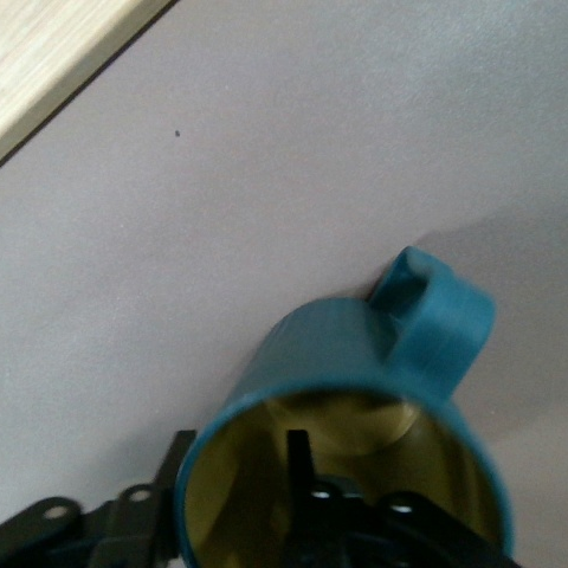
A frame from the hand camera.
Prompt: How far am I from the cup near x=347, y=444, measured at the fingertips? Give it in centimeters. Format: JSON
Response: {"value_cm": 5.2}

